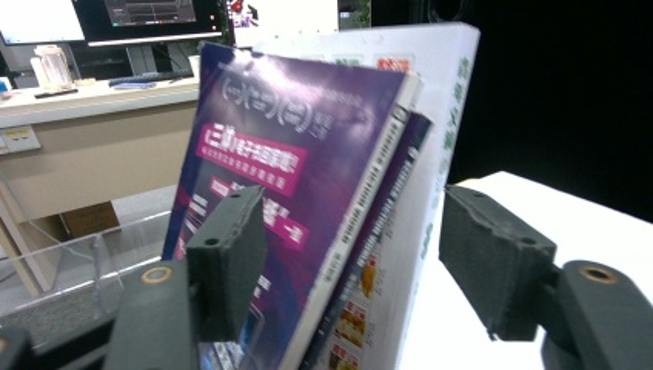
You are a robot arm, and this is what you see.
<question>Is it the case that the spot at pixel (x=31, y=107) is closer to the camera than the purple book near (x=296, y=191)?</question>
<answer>No.</answer>
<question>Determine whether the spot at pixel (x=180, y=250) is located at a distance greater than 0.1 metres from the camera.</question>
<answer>Yes.</answer>
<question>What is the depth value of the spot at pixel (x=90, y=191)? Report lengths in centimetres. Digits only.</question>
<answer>130.2</answer>
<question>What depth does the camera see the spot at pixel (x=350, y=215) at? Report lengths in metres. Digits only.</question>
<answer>0.131</answer>
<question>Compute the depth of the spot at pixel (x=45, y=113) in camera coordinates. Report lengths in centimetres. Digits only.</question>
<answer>112.6</answer>
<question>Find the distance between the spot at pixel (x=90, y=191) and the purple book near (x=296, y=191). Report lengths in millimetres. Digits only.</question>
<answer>1463</answer>
